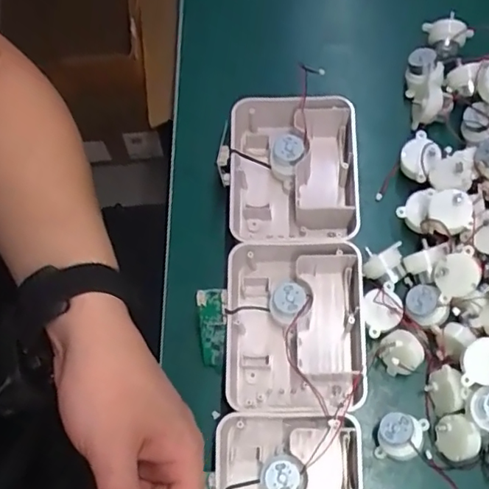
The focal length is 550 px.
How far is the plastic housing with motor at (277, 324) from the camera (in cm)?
41.7
